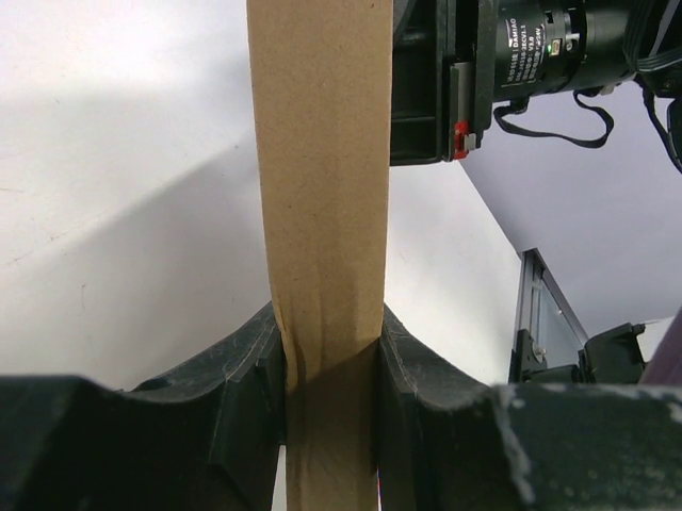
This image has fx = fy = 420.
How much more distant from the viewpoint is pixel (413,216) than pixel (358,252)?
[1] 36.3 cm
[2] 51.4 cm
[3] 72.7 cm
1
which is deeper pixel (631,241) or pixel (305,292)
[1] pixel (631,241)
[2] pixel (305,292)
1
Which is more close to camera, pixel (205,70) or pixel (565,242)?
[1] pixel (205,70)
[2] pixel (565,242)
1
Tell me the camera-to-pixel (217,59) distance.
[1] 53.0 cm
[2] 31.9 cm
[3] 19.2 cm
2
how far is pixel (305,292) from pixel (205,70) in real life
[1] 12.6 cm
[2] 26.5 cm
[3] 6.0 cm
2
